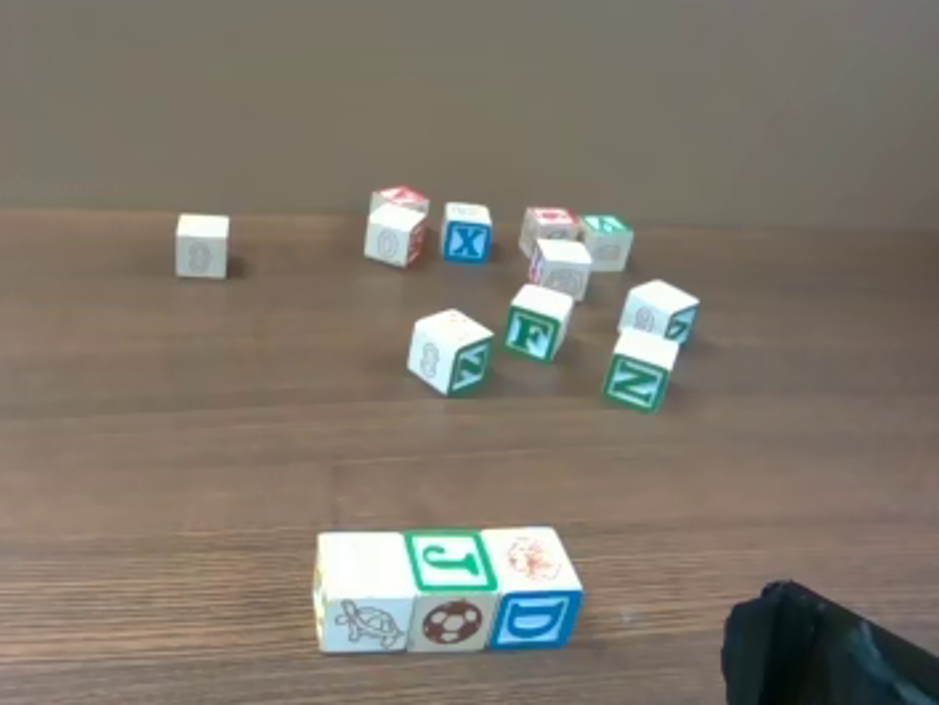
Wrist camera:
Check whether the width of the pale cube at column 365, row 581 is under 0.062 meters.
Yes
Tell which is farther away: the green-marked cube at column 541, row 307 or the pale cube at column 365, row 581.
Probably the green-marked cube.
